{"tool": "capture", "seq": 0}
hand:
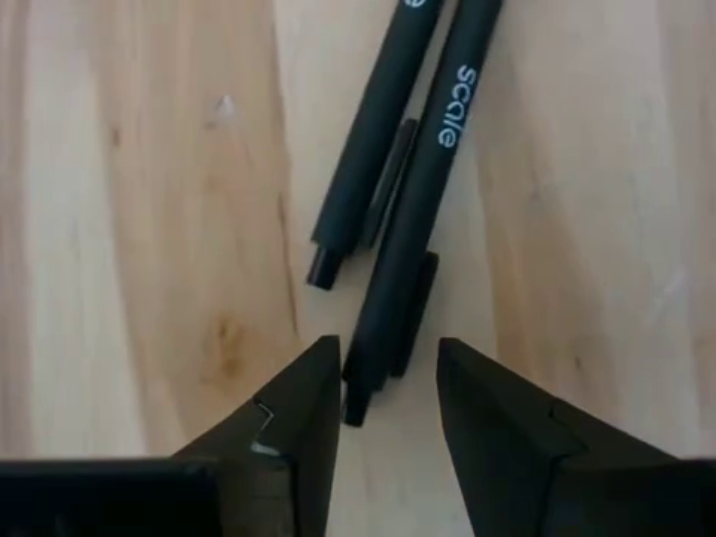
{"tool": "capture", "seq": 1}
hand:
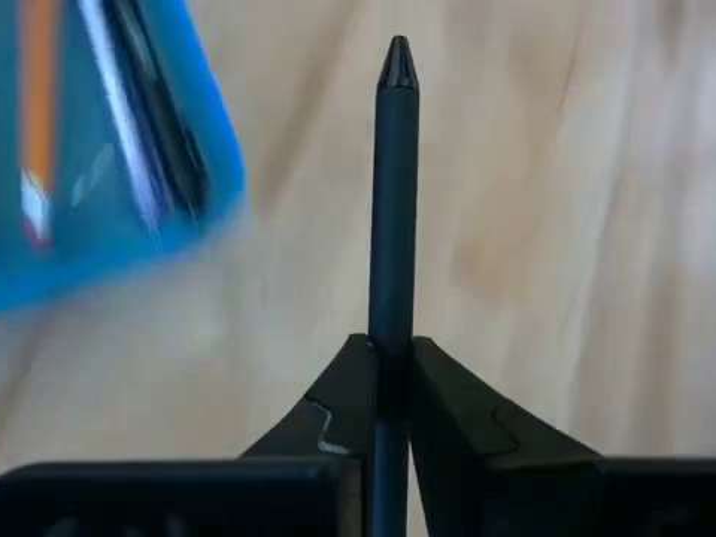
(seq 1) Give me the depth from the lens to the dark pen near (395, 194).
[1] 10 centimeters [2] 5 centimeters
1
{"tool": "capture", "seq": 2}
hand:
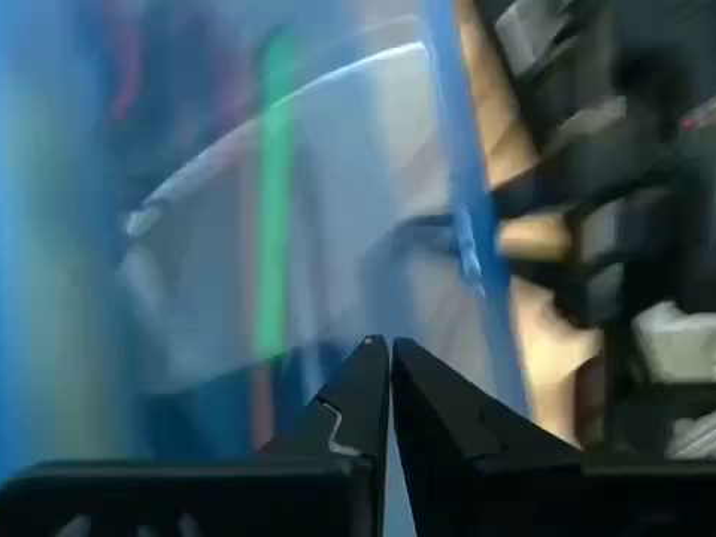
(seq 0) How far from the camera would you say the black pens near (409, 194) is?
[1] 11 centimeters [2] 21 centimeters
1
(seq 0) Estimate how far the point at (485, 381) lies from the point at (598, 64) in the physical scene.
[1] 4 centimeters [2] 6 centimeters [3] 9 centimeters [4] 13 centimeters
3
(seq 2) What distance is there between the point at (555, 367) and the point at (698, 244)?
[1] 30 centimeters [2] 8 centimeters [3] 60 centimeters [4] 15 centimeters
2
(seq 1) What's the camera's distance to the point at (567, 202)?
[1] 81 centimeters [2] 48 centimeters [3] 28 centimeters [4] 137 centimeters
3
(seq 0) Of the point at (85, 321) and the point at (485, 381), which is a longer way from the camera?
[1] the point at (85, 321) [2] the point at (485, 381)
1
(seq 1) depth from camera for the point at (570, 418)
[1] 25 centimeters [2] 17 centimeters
1
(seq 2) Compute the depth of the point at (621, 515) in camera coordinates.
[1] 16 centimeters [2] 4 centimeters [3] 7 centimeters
2
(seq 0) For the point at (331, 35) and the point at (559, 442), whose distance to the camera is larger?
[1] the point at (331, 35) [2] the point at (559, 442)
1
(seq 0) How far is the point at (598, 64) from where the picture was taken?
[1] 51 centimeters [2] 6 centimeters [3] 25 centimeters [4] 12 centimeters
4
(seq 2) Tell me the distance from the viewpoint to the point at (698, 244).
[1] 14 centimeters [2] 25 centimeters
1
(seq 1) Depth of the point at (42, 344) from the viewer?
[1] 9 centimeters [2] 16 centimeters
2
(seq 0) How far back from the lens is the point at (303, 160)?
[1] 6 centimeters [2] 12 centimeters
2
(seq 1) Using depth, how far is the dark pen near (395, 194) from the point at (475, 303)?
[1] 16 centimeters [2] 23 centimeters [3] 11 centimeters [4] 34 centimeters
1
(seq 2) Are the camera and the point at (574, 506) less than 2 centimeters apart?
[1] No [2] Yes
1
